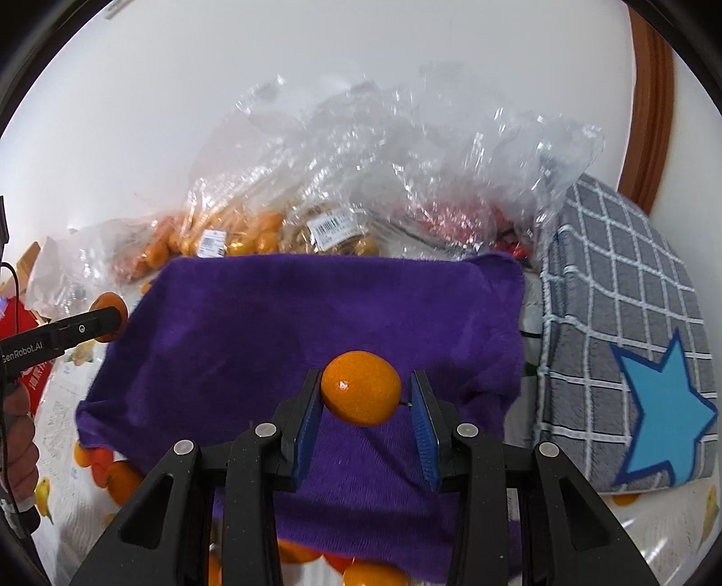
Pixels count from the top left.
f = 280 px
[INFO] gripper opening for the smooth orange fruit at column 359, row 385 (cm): 3.3
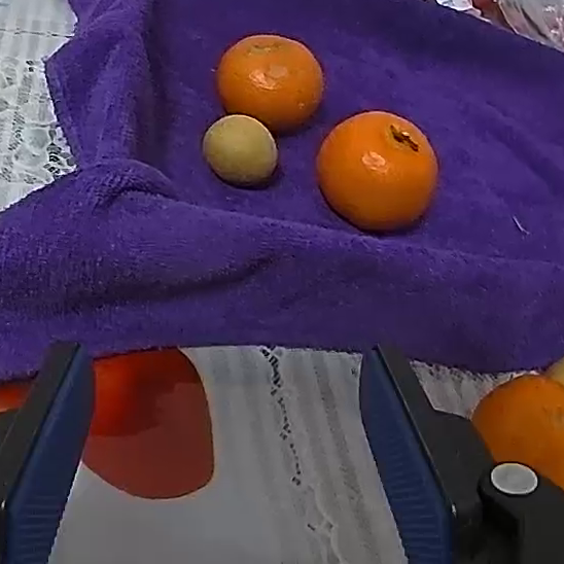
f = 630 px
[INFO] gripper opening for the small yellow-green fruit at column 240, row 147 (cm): 2.7
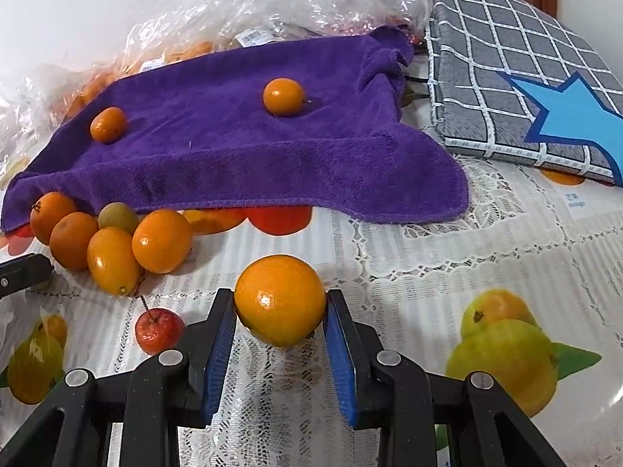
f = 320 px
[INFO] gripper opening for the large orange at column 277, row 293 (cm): 3.2
